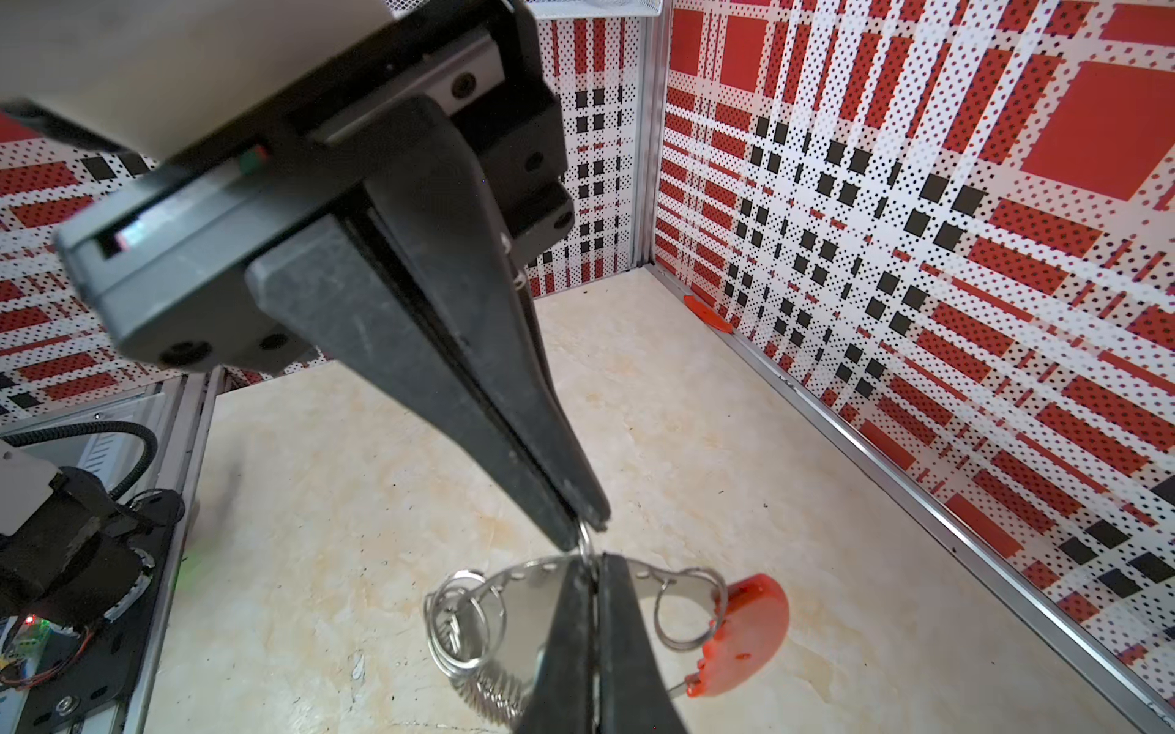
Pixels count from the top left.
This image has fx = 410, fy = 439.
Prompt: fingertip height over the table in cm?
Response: 32.2

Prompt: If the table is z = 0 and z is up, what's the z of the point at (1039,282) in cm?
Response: 22.9

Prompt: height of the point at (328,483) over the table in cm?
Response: 0.0

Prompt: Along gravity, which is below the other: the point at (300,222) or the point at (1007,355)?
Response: point at (1007,355)

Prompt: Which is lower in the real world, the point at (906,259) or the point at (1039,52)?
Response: point at (906,259)

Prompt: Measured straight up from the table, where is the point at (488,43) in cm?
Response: 41.0

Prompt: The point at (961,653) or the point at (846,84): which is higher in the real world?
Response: point at (846,84)

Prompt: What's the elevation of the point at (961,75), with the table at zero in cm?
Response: 35.1

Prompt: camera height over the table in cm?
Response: 42.3

